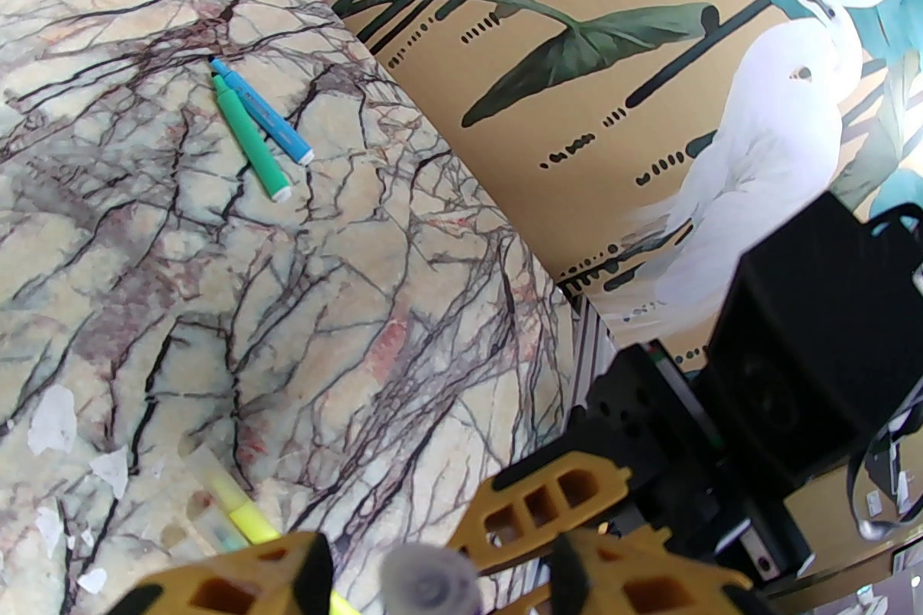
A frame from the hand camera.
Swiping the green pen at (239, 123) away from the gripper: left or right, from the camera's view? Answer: left
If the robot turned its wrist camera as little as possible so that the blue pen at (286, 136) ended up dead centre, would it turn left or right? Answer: left
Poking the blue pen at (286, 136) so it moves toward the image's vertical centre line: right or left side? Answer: left
